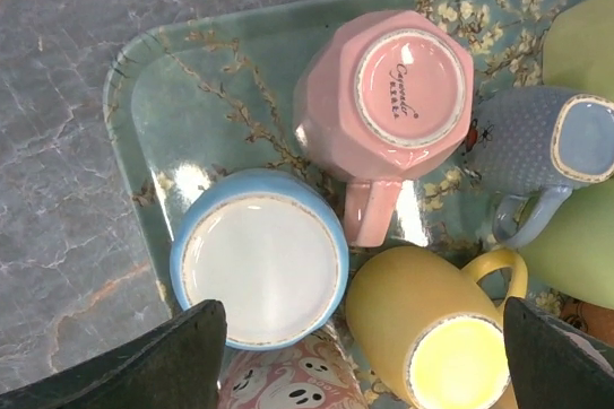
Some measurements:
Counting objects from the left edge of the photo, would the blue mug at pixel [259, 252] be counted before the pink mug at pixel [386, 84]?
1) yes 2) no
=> 1
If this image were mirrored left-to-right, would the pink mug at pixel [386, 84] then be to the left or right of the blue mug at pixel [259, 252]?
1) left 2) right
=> 1
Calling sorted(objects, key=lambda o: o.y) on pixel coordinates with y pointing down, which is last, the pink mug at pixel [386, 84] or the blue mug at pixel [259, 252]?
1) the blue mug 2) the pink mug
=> 1
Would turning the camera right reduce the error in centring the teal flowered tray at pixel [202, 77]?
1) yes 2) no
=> 2
